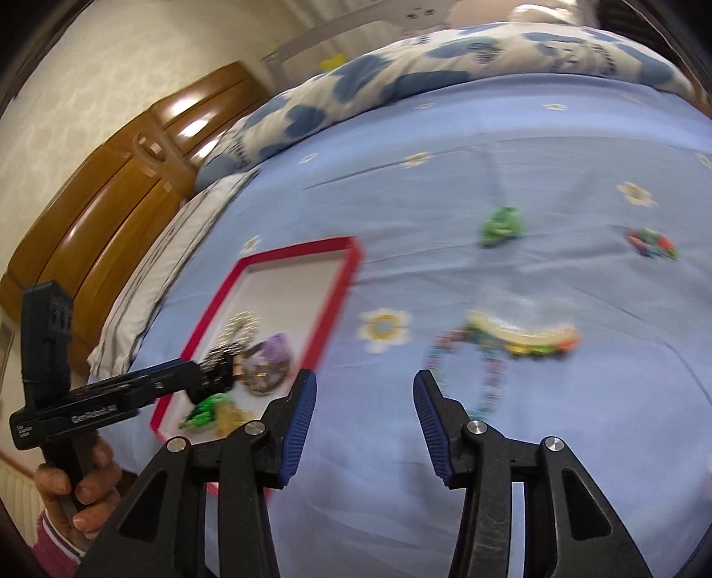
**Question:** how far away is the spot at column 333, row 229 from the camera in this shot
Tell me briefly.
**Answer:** The estimated depth of the spot at column 333, row 229 from the camera is 36.4 cm.

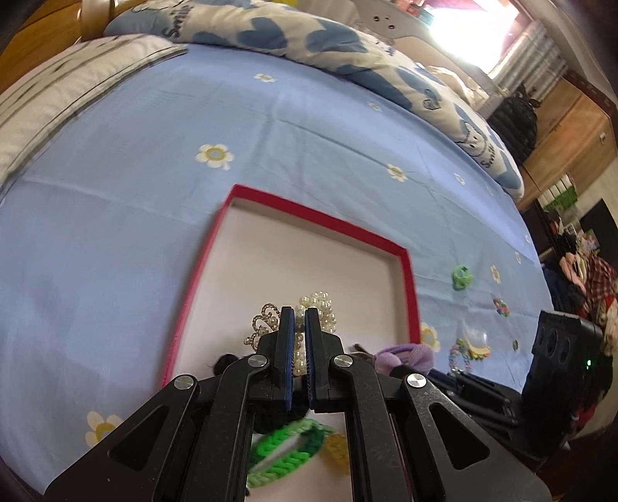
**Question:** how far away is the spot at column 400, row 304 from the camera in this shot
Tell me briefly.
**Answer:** The estimated depth of the spot at column 400, row 304 from the camera is 24.5 cm.

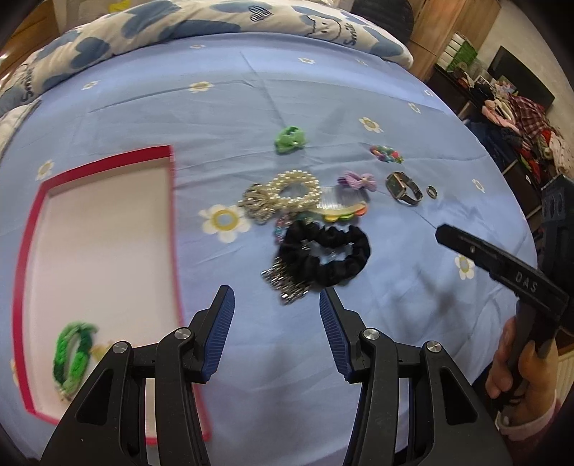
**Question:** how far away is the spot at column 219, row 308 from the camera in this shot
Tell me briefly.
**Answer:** The estimated depth of the spot at column 219, row 308 from the camera is 9.7 cm.

